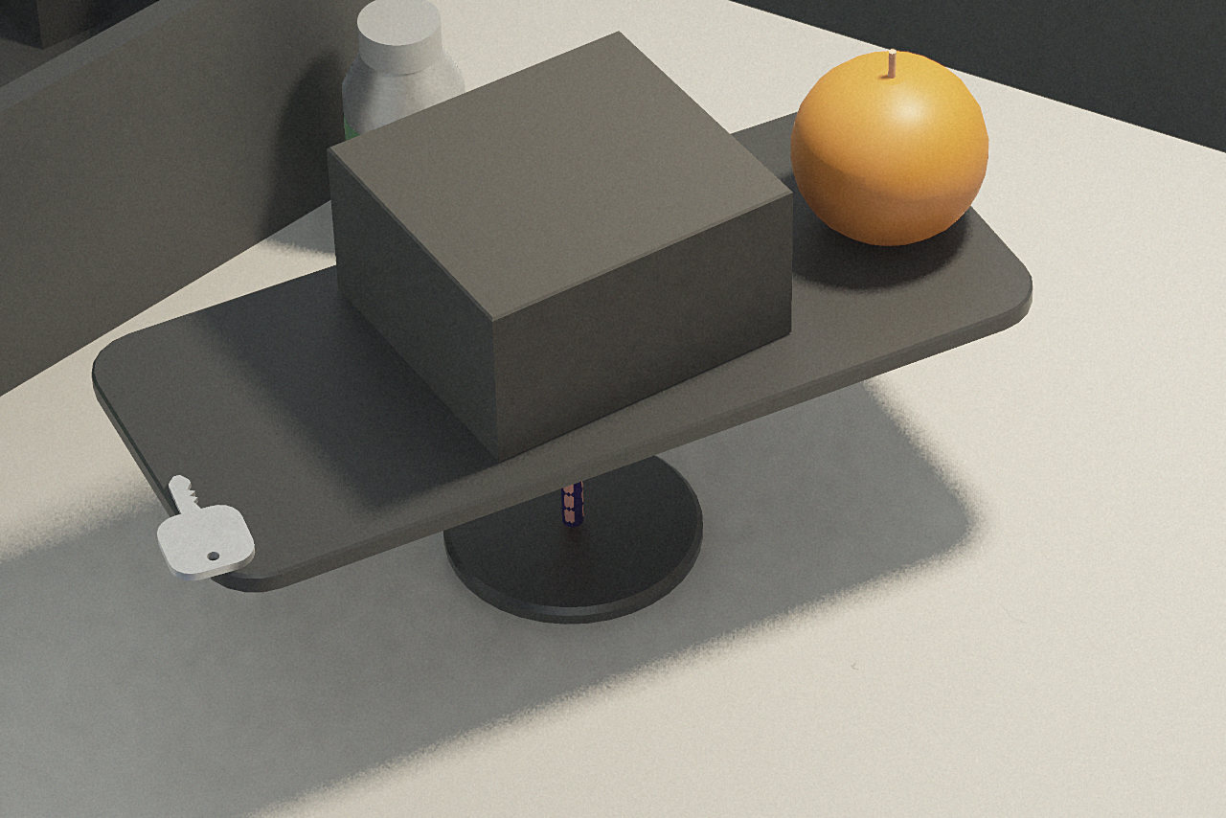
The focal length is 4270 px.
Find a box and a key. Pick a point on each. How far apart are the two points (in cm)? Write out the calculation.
Box: at (561, 242), depth: about 134.3 cm
Key: at (203, 536), depth: about 133.1 cm
Offset in the image plane: about 14.5 cm
Depth offset = 134.3 - 133.1 = 1.2 cm
Distance = sqrt(offset in the image plane^2 + depth offset^2) = sqrt(14.5^2 + 1.2^2) = 14.5 cm
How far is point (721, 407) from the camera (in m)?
1.375
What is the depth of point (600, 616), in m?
1.437
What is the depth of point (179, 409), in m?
1.379
